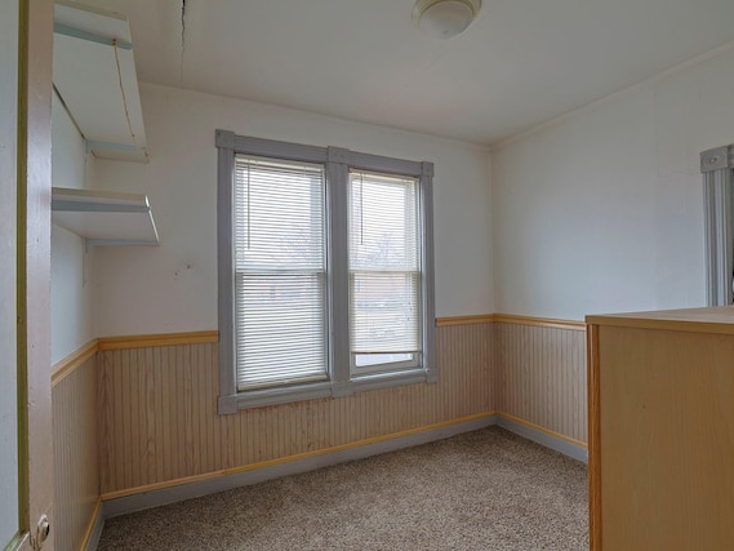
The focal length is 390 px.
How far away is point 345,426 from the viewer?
293 centimetres

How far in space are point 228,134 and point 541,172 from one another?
8.10 feet

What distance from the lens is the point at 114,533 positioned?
6.72 feet

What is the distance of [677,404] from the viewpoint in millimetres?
834

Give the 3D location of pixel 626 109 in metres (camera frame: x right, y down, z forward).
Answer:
(1.74, -1.12, 2.70)

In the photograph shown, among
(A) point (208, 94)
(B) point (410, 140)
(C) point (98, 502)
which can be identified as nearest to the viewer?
(C) point (98, 502)

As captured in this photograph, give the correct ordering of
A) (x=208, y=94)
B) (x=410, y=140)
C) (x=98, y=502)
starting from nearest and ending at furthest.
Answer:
1. (x=98, y=502)
2. (x=208, y=94)
3. (x=410, y=140)

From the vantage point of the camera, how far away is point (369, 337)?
311cm

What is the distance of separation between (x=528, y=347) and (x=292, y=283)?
2.08 metres

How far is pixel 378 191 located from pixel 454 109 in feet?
2.70

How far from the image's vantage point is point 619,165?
9.04 ft

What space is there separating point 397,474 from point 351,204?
2.00 metres

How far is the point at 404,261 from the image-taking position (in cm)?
329

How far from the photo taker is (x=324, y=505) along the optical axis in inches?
92.0

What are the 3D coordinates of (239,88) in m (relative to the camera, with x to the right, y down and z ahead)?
(-0.83, -1.21, 2.47)

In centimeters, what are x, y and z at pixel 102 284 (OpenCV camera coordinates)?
(-158, 5, 223)

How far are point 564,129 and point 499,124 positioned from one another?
0.48 m

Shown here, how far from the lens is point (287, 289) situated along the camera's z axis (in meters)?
2.78

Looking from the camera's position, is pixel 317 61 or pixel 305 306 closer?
pixel 317 61

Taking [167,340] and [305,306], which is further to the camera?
[305,306]

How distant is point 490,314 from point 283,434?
2.14 m

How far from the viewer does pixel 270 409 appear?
8.74 feet
